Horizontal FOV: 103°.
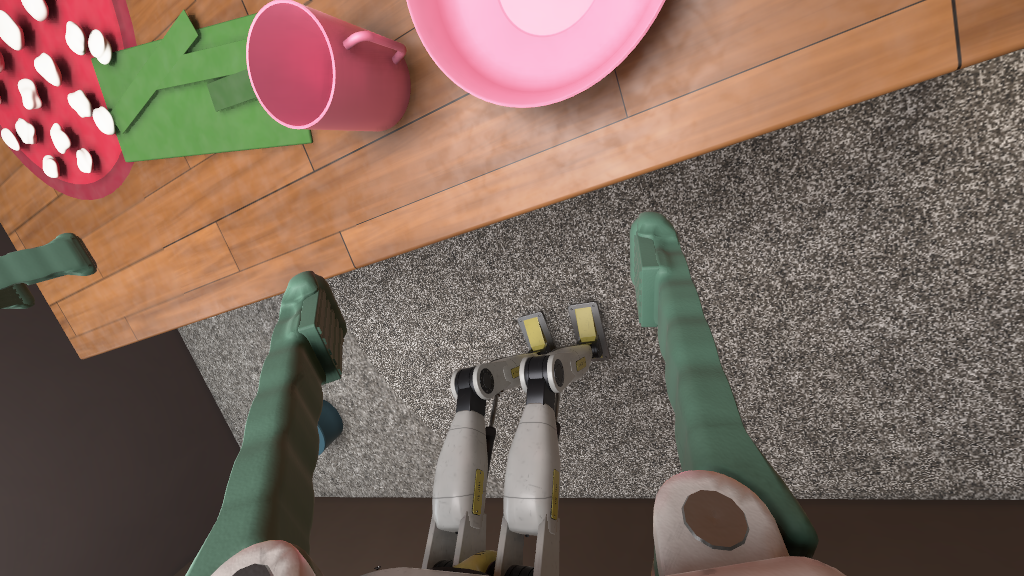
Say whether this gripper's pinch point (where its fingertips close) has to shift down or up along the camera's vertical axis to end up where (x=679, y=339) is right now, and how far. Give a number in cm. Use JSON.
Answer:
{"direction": "down", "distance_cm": 1.9}

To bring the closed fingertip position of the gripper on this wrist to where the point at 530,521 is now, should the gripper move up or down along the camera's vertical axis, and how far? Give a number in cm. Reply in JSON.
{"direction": "down", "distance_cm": 46.0}

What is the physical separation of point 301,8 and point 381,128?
0.196m

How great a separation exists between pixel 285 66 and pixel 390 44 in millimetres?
174

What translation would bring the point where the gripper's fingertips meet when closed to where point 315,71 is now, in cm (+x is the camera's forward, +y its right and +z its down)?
(47.4, -30.0, -33.8)

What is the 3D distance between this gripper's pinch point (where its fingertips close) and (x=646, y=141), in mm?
475

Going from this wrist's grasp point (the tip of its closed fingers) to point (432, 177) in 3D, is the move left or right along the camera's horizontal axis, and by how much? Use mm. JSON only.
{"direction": "left", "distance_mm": 123}

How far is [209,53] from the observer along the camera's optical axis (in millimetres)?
765

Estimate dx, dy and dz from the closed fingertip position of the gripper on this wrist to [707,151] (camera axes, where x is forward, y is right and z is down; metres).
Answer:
(0.366, 0.272, -0.175)

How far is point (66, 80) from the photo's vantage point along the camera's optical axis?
955mm

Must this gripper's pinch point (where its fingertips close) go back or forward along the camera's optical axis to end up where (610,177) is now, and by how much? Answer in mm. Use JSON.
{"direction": "forward", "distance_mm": 417}

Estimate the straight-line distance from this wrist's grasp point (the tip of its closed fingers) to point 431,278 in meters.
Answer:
1.520

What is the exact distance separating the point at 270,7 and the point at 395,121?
210mm

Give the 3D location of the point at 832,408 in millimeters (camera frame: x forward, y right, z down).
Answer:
(1272, 996, 375)

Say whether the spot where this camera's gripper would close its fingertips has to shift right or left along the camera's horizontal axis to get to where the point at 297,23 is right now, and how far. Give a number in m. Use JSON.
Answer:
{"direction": "left", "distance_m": 0.285}

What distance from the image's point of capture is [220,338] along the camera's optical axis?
7.567ft

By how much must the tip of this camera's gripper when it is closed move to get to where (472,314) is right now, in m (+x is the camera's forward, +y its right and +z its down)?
(1.469, -0.146, 0.112)

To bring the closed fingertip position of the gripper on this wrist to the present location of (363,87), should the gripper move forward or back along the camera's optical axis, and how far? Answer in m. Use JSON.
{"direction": "forward", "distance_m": 0.385}

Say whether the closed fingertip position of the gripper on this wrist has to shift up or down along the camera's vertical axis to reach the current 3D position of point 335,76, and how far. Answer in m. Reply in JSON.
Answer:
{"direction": "up", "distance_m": 0.258}

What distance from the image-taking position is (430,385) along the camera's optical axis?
1845mm
